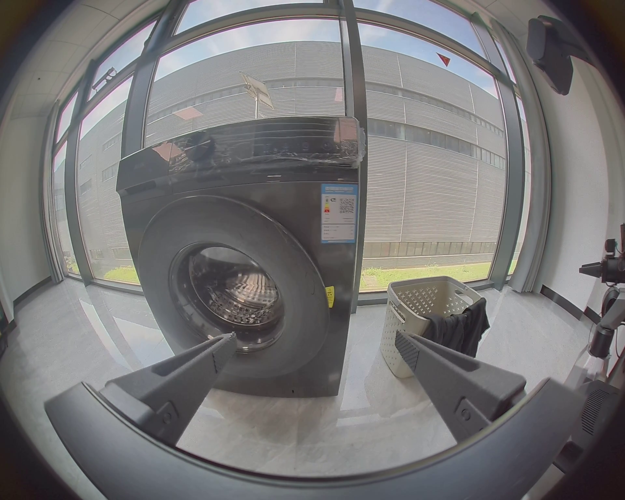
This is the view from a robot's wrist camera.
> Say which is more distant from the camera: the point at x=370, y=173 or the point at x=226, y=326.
The point at x=370, y=173.
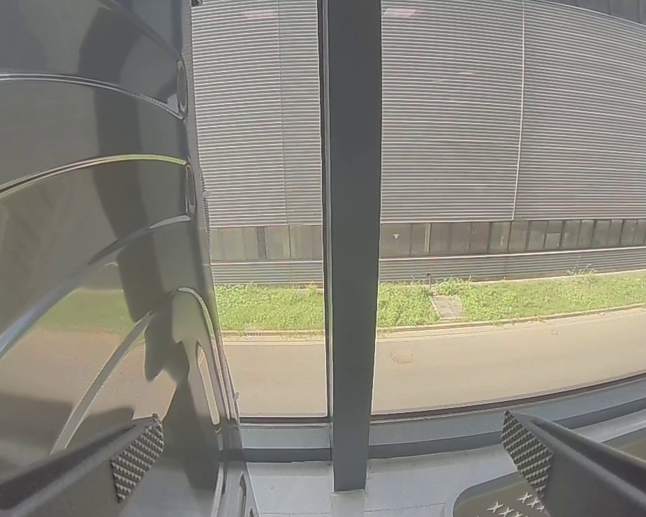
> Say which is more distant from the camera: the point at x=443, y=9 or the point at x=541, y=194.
The point at x=541, y=194.
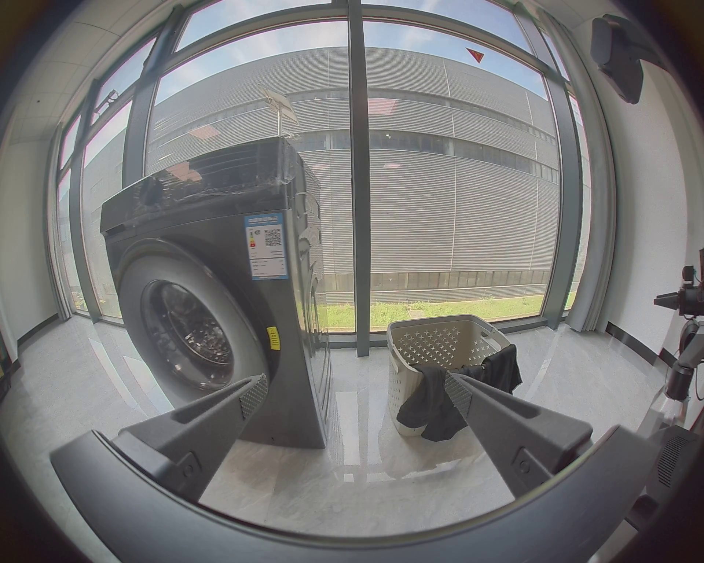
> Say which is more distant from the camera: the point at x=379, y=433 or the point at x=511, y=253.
The point at x=511, y=253.
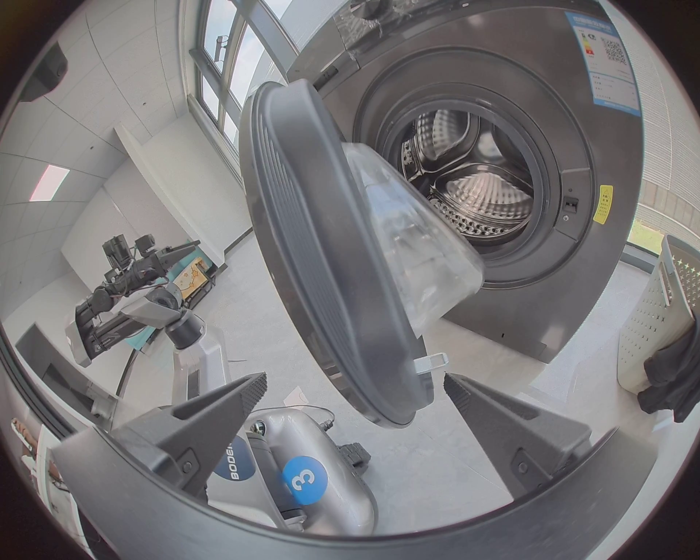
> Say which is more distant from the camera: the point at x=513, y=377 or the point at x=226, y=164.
The point at x=226, y=164.
